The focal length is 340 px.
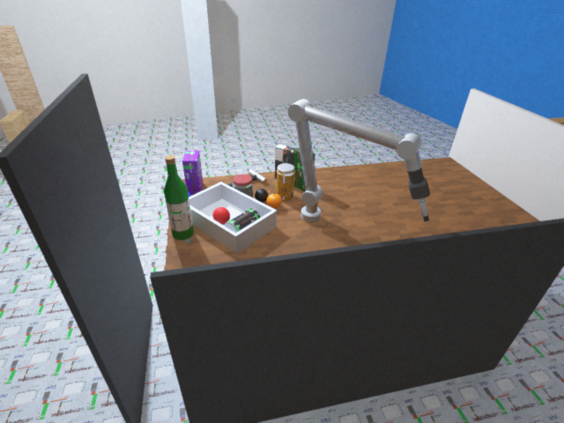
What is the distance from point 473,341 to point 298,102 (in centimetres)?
126.0

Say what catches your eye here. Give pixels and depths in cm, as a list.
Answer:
- box (192,172): 139.2 cm
- jar (285,181): 137.6 cm
- can (242,220): 120.2 cm
- bottle (177,203): 112.0 cm

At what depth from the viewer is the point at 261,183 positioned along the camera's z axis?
1545 mm

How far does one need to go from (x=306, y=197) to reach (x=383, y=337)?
609mm

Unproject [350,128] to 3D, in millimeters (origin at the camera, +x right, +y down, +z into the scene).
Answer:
(210, -256, 1055)

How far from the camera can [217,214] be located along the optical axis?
1.241 meters

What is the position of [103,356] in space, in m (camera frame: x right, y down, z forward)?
(-0.578, 0.469, 1.112)

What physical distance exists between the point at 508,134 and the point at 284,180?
980mm

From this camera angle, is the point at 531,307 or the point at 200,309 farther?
the point at 531,307

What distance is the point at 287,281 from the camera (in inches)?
40.10

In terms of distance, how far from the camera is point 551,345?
182.8 cm

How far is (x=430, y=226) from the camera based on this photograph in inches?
51.54

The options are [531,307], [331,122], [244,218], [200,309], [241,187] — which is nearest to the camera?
[200,309]

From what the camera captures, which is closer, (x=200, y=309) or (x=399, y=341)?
(x=200, y=309)

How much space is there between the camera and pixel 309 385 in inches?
54.85

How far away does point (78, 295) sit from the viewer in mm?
971

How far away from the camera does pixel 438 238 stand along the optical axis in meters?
1.062

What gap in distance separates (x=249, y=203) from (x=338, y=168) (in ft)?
1.886
